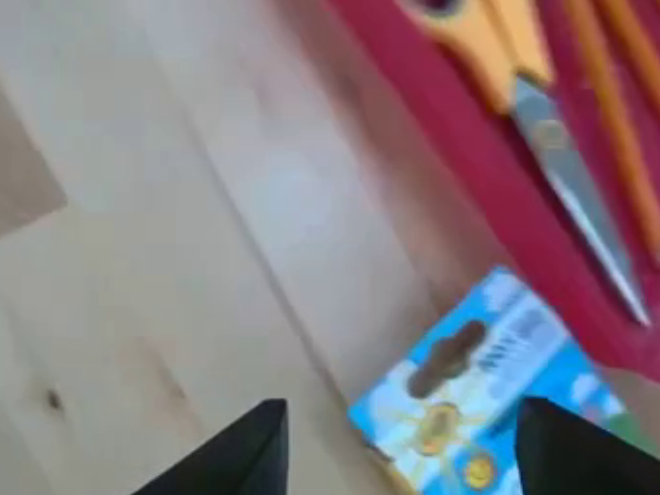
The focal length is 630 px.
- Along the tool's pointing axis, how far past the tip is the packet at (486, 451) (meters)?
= 0.072
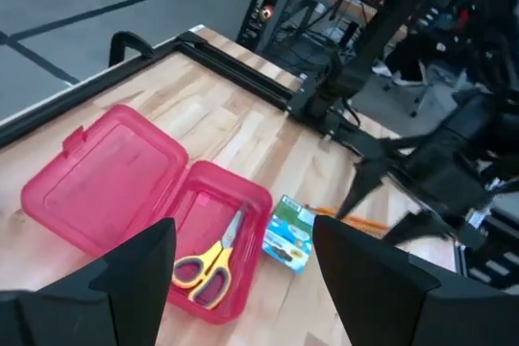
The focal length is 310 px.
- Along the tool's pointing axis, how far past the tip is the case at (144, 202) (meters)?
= 0.295
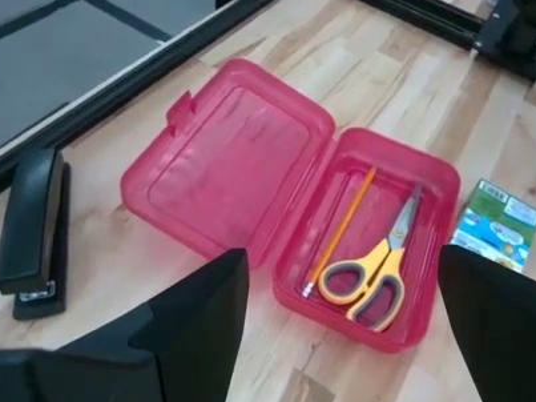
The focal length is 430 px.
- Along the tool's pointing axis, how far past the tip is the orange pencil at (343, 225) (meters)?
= 0.299
